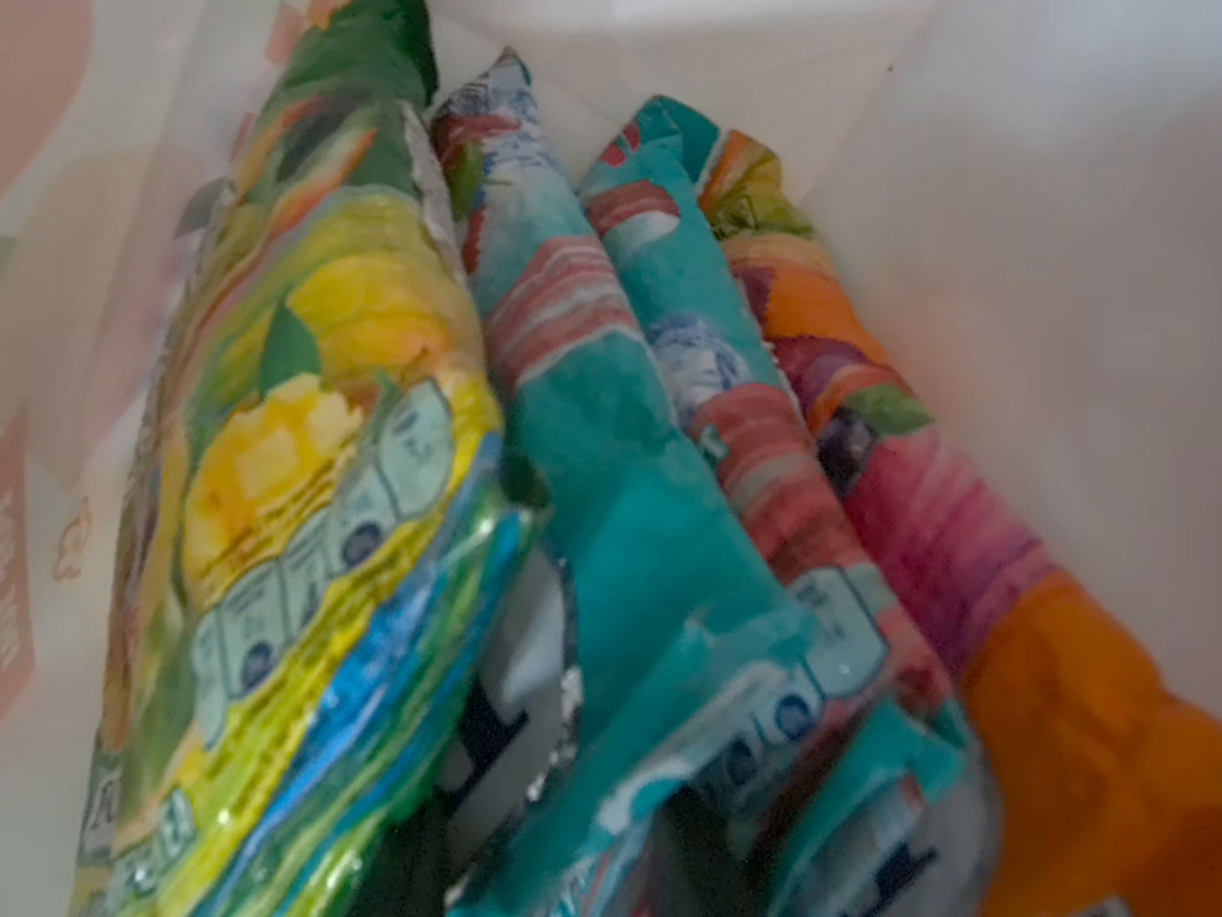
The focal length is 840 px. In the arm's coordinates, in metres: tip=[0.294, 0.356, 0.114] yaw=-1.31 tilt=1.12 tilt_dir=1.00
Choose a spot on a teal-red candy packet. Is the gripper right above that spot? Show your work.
Teal-red candy packet: pixel (615, 521)
Going straight down, the gripper lands at: (540, 833)
Offset right in the image ≈ 0.012 m
Offset up in the image ≈ 0.031 m
Image right, in the arm's axes = (cos(yaw), sin(yaw)) = (cos(-1.31), sin(-1.31)) = (0.258, -0.966)
Image up, in the arm's axes = (-sin(yaw), cos(yaw)) = (0.966, 0.258)
Move = offset right × image right + offset up × image up = 0.012 × (0.258, -0.966) + 0.031 × (0.966, 0.258) = (0.033, -0.004) m
New position = tip + move = (0.294, 0.356) + (0.033, -0.004) = (0.327, 0.352) m
Distance to move = √(0.033² + (-0.004)²) = 0.033 m
Lined up (within 0.02 m)? 0.033 ≥ 0.02, so no
